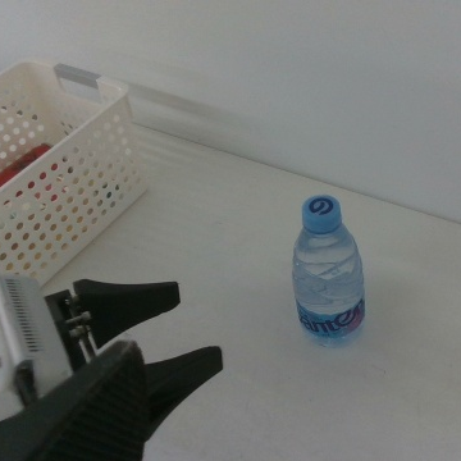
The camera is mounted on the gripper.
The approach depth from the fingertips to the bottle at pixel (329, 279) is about 343 millimeters.
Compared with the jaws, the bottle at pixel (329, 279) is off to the right.
